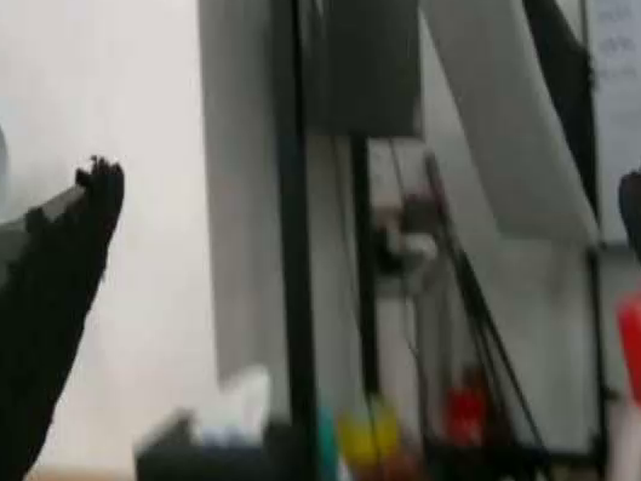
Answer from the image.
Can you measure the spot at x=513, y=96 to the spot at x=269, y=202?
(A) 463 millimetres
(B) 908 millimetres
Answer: B
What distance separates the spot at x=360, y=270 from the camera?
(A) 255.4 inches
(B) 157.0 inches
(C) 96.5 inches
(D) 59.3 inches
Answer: D
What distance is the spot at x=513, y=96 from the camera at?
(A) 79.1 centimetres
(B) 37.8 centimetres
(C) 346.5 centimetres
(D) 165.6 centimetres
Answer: D
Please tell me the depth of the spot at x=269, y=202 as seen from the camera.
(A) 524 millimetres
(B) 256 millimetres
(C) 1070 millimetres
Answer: C
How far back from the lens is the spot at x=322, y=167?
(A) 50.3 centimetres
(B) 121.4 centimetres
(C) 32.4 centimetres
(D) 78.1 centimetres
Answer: B
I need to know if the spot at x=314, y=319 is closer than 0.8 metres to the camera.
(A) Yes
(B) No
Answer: B
